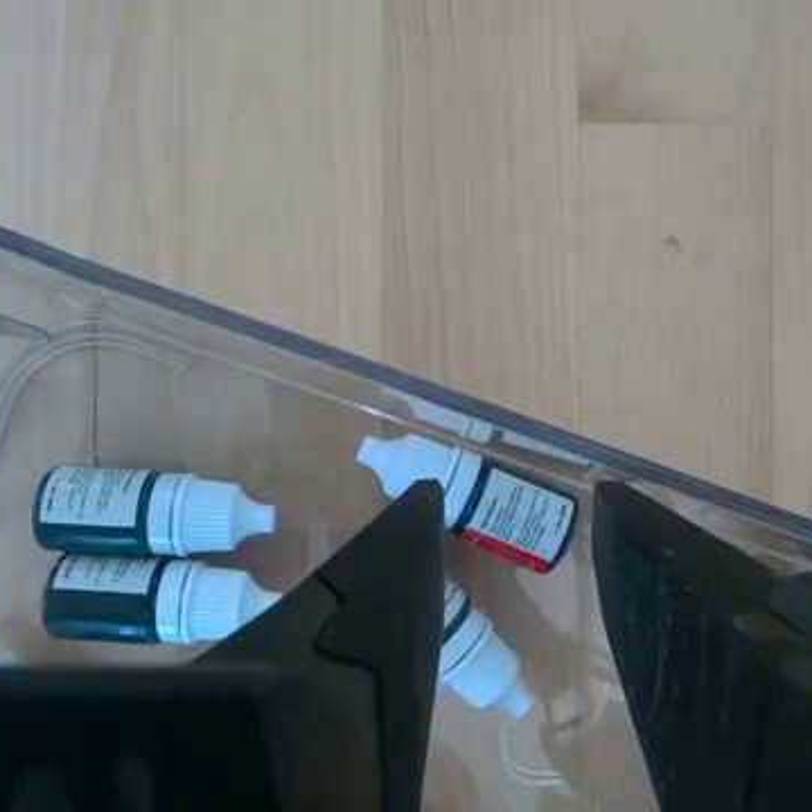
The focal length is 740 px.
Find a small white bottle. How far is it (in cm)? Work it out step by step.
Pixel: (116, 598)
Opposite edges: (159, 640), (162, 559)
Size in the image = √((162 − 159)² + (640 − 559)²) = 81 px
Actual size ≈ 1.6 cm
Distance from the camera = focal length × actual size ÷ size in the image = 740 × 1.6 ÷ 81 = 14.6 cm
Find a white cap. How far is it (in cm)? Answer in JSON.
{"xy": [210, 596], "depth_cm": 14.8}
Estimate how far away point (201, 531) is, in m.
0.150
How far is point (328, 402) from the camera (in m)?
0.168
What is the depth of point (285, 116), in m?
0.168
